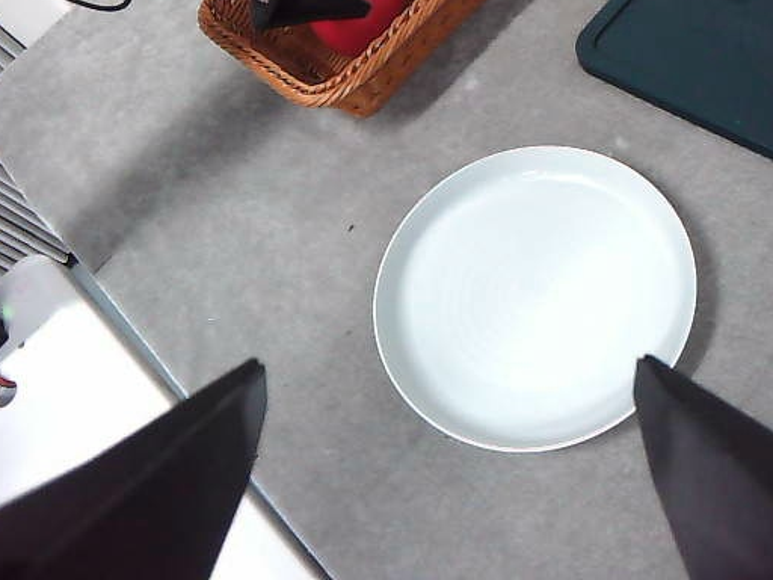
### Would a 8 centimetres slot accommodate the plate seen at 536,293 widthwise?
no

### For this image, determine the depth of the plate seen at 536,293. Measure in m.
The depth is 0.395 metres.

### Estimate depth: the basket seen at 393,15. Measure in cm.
I'd say 49.1 centimetres.

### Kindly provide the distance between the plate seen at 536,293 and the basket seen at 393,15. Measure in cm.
The distance is about 23.1 centimetres.

